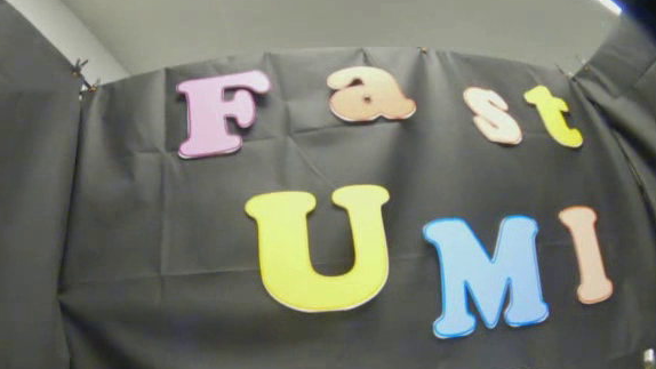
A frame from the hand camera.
Is the spot at pixel (100, 179) more in the foreground than the spot at pixel (295, 343)?
a. No
b. Yes
a.
What is the true 3D distance from the spot at pixel (119, 166) to the spot at pixel (74, 151)?
a. 7 cm
b. 18 cm
c. 11 cm
d. 30 cm
b.
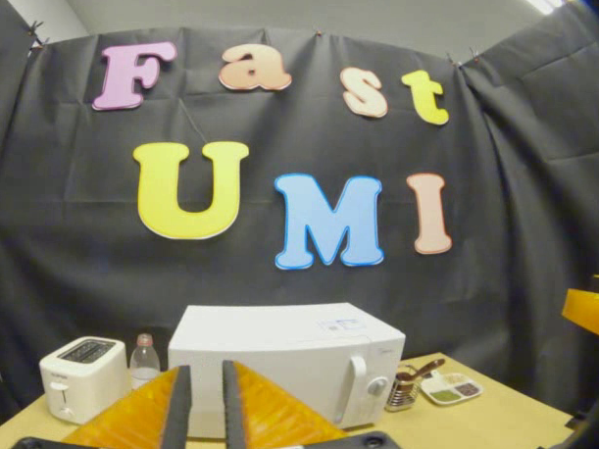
Is the spot at pixel (264, 89) more in the foreground than the spot at pixel (153, 157)?
a. Yes
b. No
b.
What is the true 3D distance from the spot at pixel (153, 275) to the spot at pixel (5, 393)?
a. 57 cm
b. 81 cm
b.
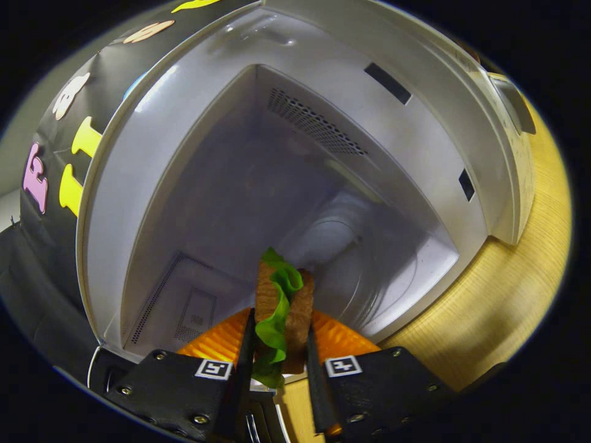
Is the spot at pixel (389, 280) more in the foreground than the spot at pixel (381, 352)?
a. Yes
b. No
b.
What is the true 3D distance from the spot at pixel (407, 138) to the spot at pixel (266, 353)?
a. 25 cm
b. 14 cm
b.
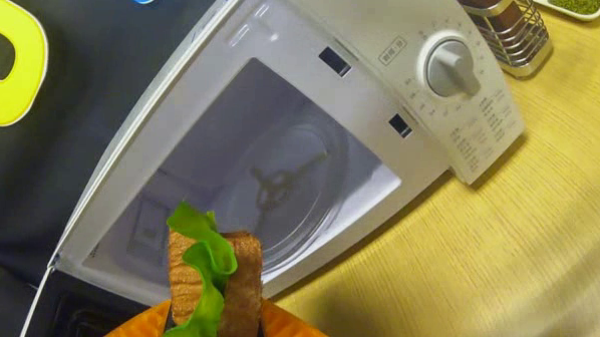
Is the spot at pixel (296, 213) more in the foreground than the spot at pixel (86, 143)?
a. No
b. Yes
b.
What is the true 3D distance from the spot at pixel (241, 61) to the spot at pixel (415, 67)?
a. 81 cm
b. 21 cm
c. 41 cm
d. 10 cm
d.
